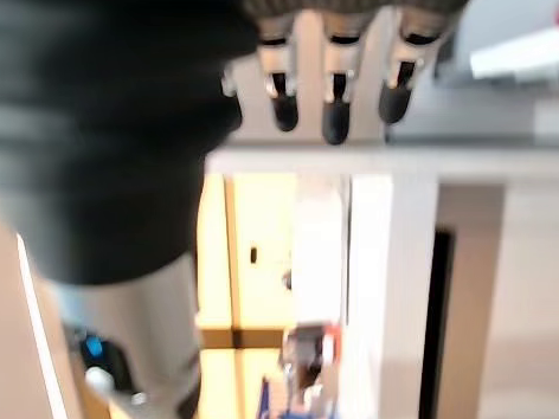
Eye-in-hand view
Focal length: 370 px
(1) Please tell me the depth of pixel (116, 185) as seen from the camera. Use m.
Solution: 0.056 m
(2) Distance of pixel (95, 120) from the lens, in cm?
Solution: 5.0 cm
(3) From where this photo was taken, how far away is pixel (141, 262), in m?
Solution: 0.089 m
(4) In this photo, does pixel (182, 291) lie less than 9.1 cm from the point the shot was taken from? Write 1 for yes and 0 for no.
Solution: 0
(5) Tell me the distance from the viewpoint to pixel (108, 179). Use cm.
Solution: 5.5 cm
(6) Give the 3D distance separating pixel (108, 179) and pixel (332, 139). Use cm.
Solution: 16.9 cm
